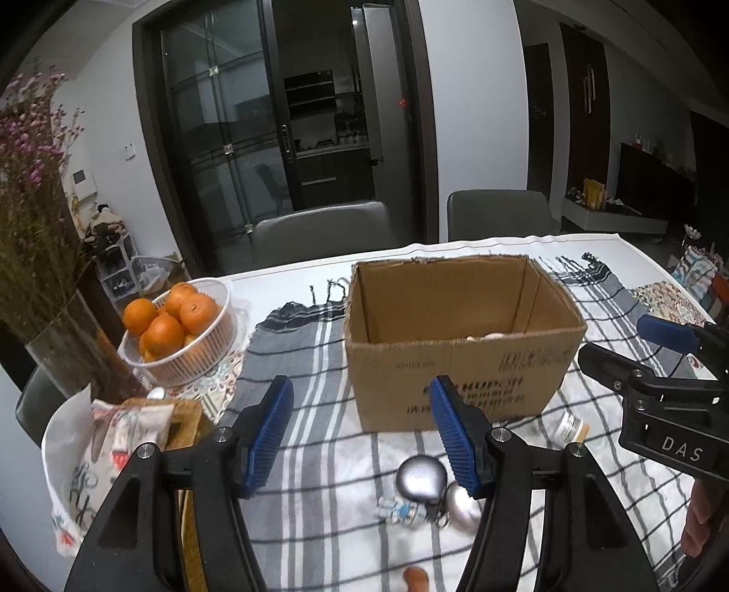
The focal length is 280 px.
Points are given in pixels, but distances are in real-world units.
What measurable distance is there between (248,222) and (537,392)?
1.647m

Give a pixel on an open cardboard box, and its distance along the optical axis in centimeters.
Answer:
[460,350], 21.4 centimeters

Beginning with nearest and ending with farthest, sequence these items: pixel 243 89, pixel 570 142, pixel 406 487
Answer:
pixel 406 487 → pixel 243 89 → pixel 570 142

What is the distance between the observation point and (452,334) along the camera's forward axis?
39.0 cm

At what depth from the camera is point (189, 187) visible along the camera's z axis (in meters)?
1.324

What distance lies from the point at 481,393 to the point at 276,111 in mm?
1504

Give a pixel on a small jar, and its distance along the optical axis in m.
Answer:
(569,428), 0.230 m

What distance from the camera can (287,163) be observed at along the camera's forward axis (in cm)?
130.6

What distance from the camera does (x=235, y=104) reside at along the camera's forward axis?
1075 millimetres

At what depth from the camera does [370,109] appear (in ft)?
4.214

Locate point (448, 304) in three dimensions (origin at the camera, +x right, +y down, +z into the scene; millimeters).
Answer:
(115, -7, 360)

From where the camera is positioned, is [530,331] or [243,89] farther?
[243,89]

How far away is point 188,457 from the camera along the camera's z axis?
0.214 ft

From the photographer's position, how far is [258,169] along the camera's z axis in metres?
1.325

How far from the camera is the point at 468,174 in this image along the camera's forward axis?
4.320 ft

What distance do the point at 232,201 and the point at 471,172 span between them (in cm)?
135.9

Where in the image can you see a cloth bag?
[86,460]

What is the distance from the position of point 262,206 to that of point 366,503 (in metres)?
1.569

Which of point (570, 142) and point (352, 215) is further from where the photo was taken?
point (570, 142)

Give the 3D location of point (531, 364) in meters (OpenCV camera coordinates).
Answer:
(0.158, 0.051, 0.222)
